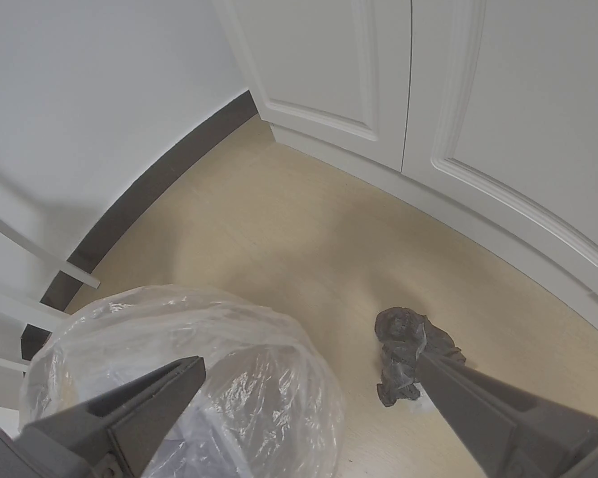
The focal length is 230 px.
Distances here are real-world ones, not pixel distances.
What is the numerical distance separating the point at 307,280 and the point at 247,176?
13.67 inches

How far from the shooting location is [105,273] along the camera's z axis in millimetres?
583

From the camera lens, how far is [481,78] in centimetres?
17.0

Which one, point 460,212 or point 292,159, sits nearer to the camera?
point 460,212

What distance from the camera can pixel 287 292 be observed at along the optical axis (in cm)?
41.8

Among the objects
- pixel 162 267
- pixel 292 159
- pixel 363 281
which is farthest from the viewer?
pixel 292 159

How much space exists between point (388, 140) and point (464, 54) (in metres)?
0.186

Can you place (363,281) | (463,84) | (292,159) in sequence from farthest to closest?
1. (292,159)
2. (363,281)
3. (463,84)

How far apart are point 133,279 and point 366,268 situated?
582mm

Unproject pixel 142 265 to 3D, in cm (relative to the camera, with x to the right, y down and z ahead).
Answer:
(-42.3, 6.9, 55.5)

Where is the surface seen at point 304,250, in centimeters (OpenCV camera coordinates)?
(1.1, 2.1, 45.4)

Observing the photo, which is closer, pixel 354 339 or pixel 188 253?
pixel 354 339

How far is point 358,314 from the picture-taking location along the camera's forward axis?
0.366m

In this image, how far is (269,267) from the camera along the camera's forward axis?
1.489ft

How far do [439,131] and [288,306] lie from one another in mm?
362

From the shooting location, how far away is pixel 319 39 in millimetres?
278

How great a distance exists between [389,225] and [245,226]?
0.310 m

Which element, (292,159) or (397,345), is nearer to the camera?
(397,345)

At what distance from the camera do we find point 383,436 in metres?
0.256

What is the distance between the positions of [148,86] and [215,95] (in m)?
0.211

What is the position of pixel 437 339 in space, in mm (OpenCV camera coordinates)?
(137, 99, 195)

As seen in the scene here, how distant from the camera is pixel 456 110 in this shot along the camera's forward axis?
22.1 centimetres

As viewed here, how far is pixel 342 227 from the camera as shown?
45.9 cm
